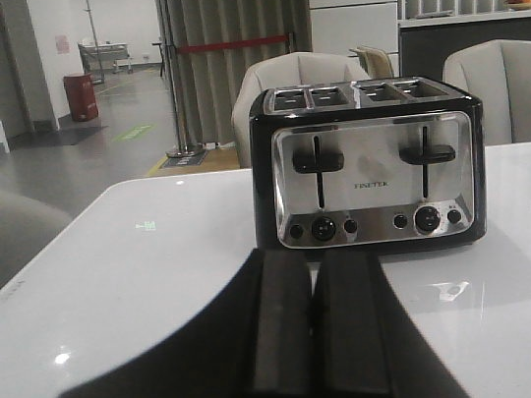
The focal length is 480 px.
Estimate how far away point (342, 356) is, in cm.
7.8
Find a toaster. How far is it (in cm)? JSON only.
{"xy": [372, 163], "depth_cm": 51.6}
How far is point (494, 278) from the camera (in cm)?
49.5
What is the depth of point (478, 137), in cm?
51.5
